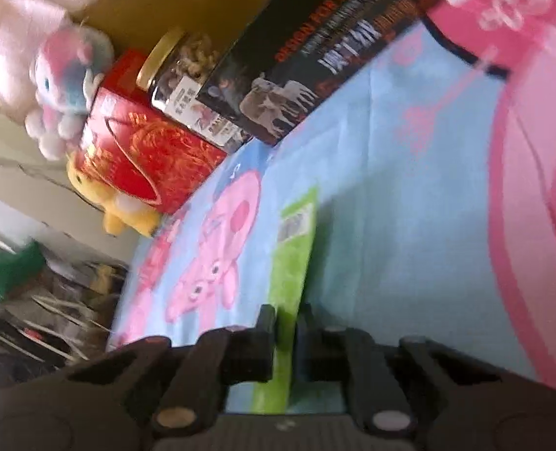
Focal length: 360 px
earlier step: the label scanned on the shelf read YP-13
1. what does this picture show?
a close-up view from a gripper over a cartoon-print sheet, with a flat green item in front and packages and soft toys behind it.
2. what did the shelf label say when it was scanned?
it read YP-13
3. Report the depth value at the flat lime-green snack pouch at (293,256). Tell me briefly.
Maybe 172 mm.
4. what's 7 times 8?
7 times 8 is 56.
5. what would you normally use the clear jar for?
it's for storing food like nuts or snacks and keeping it sealed.
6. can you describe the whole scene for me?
a black gripper reaches in from the bottom over a light blue sheet with pink cartoon prints, with a thin lime-green item lying in front of it. along the far side there's a black printed box, a clear jar with a gold lid, a red box or bag and some plush toys. the background on the left is blurry.
